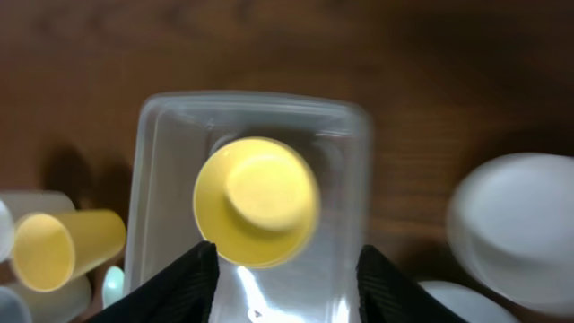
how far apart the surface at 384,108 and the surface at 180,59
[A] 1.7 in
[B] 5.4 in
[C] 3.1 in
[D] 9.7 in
D

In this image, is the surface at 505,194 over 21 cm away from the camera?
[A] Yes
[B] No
A

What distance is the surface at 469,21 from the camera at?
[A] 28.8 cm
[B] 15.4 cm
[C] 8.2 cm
A

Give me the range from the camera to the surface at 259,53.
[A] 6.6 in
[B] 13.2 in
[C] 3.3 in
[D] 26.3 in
B

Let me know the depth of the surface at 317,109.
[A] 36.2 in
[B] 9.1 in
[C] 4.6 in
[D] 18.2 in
B

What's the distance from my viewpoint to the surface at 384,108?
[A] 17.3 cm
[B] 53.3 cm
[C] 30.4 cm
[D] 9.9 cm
C

